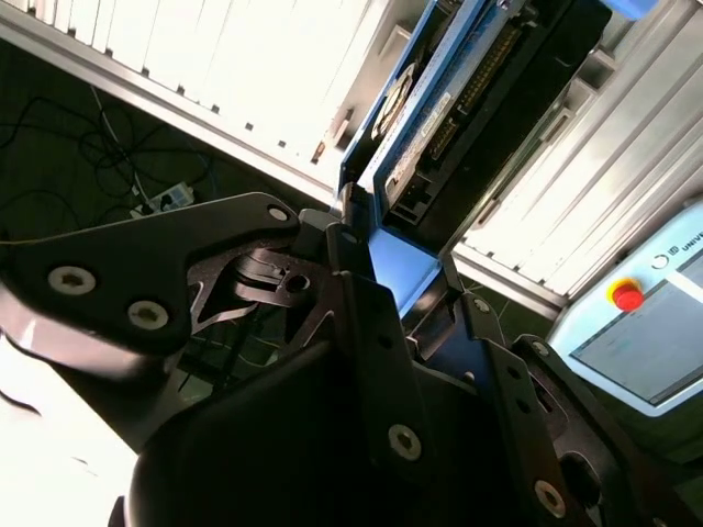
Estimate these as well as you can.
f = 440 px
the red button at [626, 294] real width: 0.03 metres.
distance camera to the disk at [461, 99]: 0.12 metres.
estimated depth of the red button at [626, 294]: 0.48 metres.
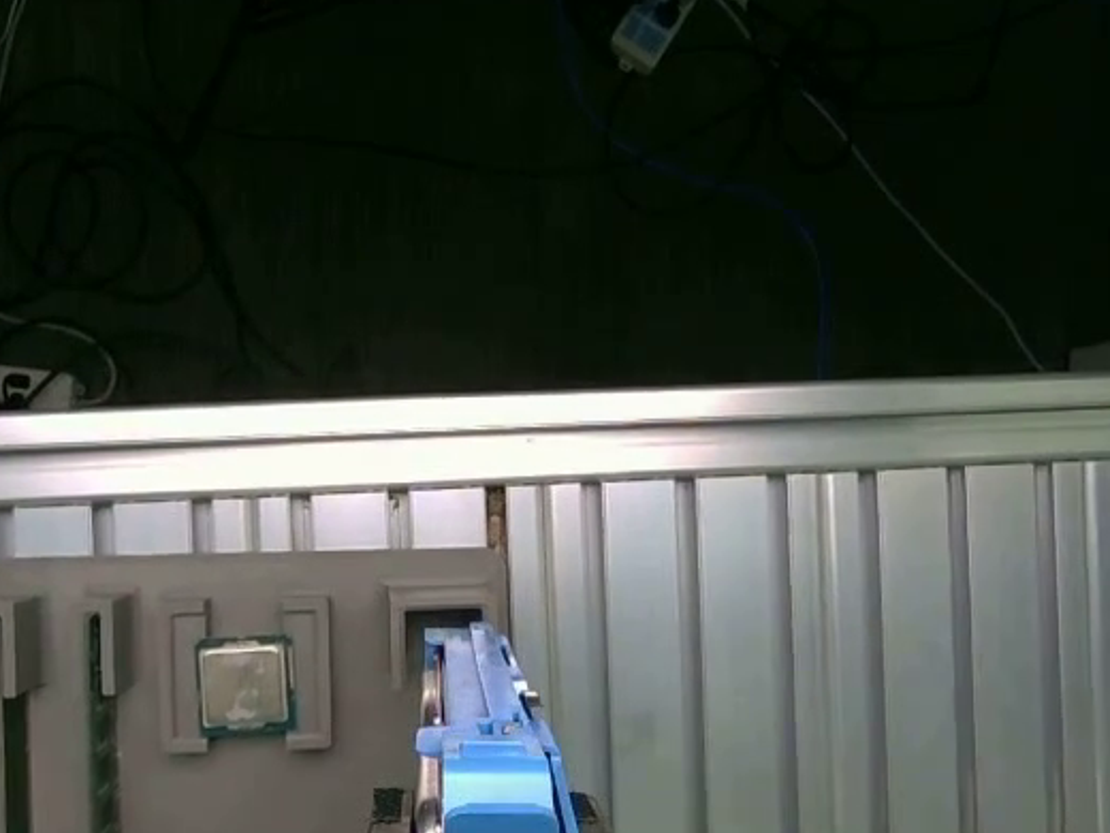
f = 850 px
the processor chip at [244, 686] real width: 0.04 metres.
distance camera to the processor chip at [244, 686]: 0.32 metres.
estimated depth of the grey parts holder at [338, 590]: 0.33 metres.
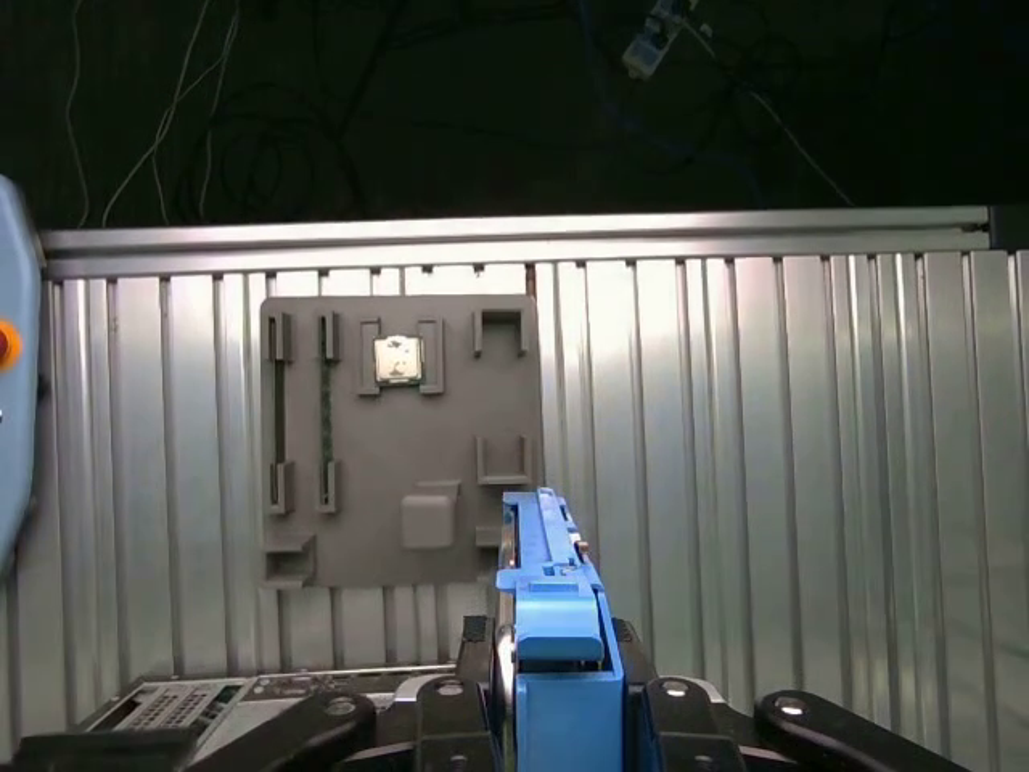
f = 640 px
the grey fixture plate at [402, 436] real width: 0.21 metres.
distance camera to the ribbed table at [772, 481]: 0.50 metres.
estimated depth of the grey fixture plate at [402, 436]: 0.48 metres.
